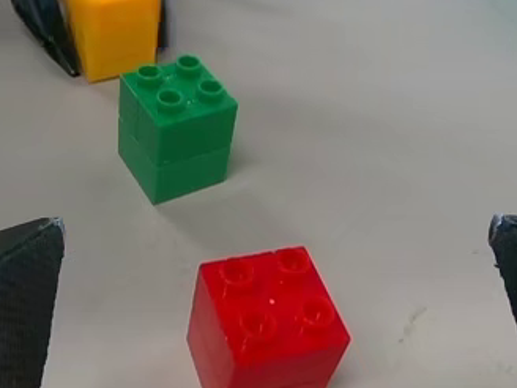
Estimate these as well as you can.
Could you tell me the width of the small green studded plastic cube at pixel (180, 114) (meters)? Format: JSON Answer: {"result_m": 0.040}
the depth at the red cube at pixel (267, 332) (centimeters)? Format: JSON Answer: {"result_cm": 14.7}
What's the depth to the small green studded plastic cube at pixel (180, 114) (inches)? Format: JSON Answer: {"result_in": 8.0}
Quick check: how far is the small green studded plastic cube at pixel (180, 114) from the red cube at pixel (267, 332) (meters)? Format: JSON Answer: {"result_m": 0.084}
